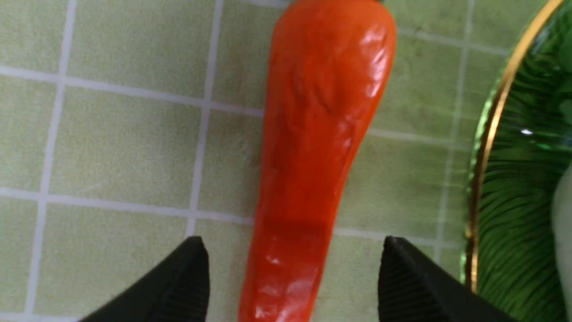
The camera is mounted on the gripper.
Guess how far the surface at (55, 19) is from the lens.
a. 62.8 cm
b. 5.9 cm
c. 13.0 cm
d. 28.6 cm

c

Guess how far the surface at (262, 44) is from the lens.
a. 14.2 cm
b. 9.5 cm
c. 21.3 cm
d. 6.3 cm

a

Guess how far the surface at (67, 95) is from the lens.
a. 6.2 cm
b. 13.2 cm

b

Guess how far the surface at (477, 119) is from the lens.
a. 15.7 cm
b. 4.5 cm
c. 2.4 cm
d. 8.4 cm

a

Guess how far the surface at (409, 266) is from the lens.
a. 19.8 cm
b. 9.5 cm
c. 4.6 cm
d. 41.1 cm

b

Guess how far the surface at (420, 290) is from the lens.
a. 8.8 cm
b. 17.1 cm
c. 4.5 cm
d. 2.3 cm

a

